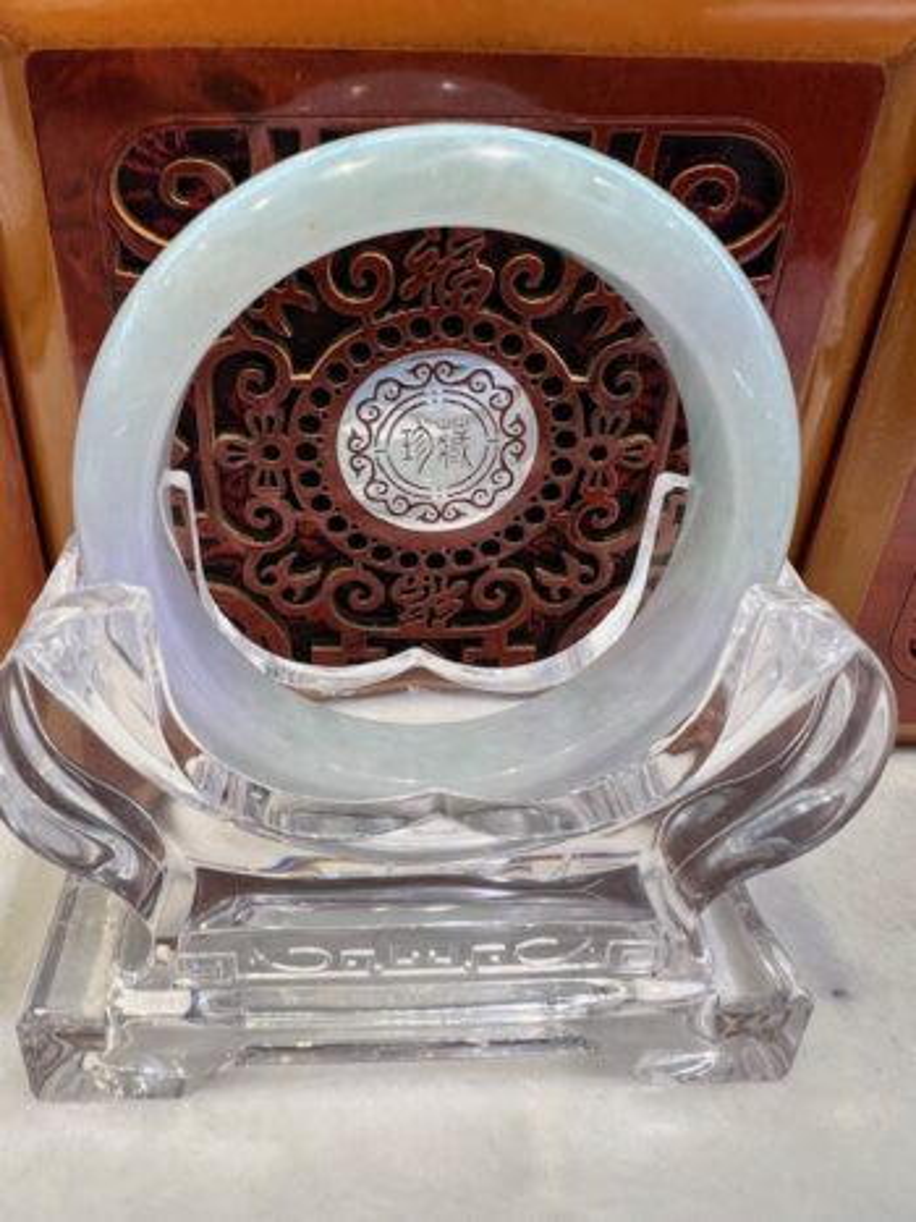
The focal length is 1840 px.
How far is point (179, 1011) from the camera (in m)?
0.188
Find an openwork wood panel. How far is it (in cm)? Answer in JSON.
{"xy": [438, 341], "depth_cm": 21.2}
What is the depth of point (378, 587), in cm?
23.0
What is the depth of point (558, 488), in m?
0.223
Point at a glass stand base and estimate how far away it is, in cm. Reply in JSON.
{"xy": [404, 982], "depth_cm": 19.3}
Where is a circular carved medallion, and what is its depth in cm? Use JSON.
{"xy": [438, 440], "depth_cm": 21.7}
